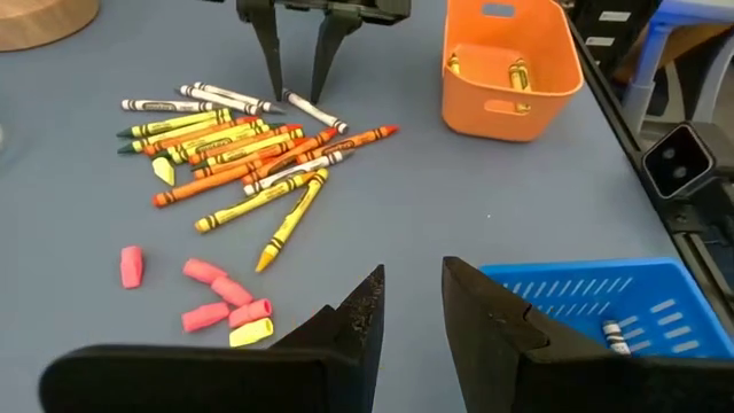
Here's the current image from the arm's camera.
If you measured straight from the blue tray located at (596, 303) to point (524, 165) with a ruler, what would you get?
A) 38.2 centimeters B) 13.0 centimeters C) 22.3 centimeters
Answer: B) 13.0 centimeters
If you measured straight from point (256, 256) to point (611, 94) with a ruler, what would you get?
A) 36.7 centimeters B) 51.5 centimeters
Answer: A) 36.7 centimeters
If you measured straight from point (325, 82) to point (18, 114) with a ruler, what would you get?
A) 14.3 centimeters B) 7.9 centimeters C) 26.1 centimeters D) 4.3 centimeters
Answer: C) 26.1 centimeters
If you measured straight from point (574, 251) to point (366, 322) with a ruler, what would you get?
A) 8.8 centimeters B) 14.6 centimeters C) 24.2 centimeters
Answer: C) 24.2 centimeters
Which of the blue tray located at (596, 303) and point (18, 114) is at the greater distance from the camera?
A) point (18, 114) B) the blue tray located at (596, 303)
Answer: A) point (18, 114)
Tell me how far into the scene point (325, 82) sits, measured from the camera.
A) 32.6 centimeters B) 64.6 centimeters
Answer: A) 32.6 centimeters
